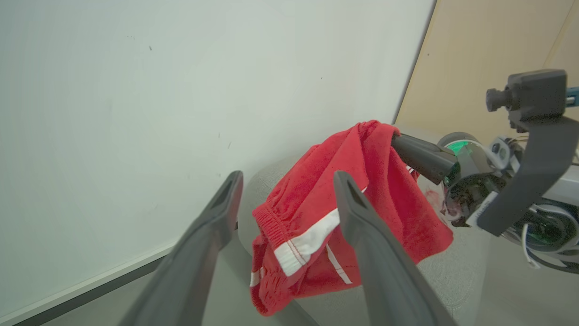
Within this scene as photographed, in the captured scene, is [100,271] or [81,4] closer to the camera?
[81,4]

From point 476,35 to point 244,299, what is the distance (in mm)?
1467

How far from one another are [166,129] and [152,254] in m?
0.360

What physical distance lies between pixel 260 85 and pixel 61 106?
442 millimetres

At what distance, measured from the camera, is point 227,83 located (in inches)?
22.94

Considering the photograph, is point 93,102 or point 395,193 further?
point 93,102

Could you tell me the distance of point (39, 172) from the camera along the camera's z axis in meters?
0.378

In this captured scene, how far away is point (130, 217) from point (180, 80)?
350 mm

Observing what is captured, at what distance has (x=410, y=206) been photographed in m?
0.192

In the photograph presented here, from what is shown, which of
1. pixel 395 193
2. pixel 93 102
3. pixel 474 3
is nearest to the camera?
pixel 395 193

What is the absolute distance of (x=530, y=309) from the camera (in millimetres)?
594

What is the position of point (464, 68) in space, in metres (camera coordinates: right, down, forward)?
(0.862, -0.464, 1.105)

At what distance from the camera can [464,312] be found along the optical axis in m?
0.360

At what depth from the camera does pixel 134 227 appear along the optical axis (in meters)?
0.550

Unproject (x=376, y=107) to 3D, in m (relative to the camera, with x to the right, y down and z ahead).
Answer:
(0.484, -0.307, 1.268)

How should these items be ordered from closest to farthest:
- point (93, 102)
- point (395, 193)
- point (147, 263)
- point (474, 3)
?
1. point (395, 193)
2. point (93, 102)
3. point (147, 263)
4. point (474, 3)

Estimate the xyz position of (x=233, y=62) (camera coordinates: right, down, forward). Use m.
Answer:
(-0.140, -0.251, 0.571)

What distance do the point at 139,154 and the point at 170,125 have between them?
91 millimetres

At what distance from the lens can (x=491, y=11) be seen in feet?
3.226

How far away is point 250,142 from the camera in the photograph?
2.364 ft

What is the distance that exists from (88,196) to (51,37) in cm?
29.7

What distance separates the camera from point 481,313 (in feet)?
1.903

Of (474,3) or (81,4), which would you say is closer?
(81,4)
